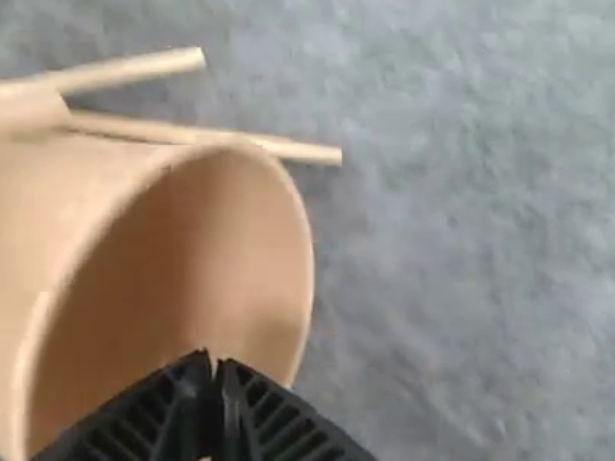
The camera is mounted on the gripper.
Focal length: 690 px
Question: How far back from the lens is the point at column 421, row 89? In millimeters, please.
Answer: The point at column 421, row 89 sits 227 mm from the camera.

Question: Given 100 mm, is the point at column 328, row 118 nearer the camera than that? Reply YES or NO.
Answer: NO

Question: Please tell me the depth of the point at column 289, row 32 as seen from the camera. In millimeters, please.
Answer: From the viewpoint of this photo, the point at column 289, row 32 is 227 mm away.

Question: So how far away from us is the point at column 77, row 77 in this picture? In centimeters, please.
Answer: From the lens, the point at column 77, row 77 is about 20.1 cm away.

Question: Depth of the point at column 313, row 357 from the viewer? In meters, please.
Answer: The point at column 313, row 357 sits 0.193 m from the camera.

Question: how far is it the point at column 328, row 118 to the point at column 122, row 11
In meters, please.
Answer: Measured point to point, the point at column 328, row 118 and the point at column 122, row 11 are 0.074 m apart.

